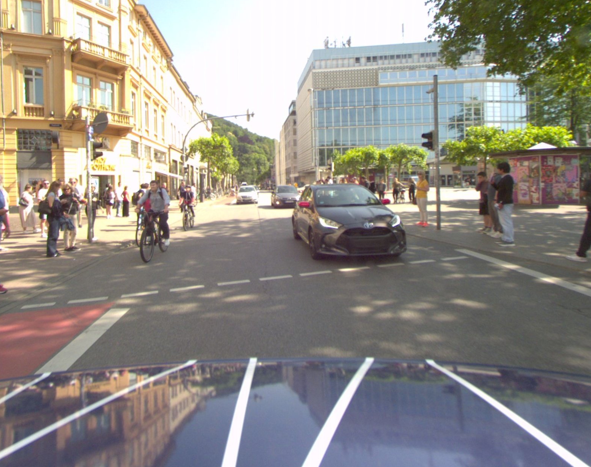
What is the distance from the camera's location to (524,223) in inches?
502

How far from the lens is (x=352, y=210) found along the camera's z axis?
23.8 feet

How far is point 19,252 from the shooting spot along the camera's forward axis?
825 centimetres

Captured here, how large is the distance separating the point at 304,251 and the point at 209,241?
3.68 meters

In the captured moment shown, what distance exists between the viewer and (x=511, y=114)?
7418 centimetres

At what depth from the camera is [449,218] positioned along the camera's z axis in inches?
573

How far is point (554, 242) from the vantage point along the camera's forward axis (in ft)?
30.4

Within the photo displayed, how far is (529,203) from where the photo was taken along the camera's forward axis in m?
19.3

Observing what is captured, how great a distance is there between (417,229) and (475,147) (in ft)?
45.7

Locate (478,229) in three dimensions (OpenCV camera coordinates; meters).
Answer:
(5.44, -0.19, 11.31)

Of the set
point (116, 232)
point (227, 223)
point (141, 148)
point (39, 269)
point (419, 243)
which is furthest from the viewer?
point (141, 148)

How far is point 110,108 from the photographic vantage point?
2233 centimetres

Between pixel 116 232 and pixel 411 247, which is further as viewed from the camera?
pixel 116 232

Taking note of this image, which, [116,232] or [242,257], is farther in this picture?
[116,232]

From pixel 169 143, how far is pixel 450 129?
199 feet

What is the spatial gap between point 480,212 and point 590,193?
3676mm

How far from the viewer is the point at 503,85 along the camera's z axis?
72958 mm

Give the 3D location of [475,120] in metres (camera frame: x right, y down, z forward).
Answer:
(36.13, -23.34, 72.73)

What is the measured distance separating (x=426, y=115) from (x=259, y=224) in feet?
231

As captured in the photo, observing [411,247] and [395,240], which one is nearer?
[411,247]

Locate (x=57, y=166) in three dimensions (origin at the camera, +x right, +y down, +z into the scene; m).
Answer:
(-14.58, -3.99, 19.00)

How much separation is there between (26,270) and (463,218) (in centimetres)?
1431

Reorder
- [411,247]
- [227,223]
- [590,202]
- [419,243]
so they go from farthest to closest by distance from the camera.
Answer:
1. [227,223]
2. [419,243]
3. [411,247]
4. [590,202]
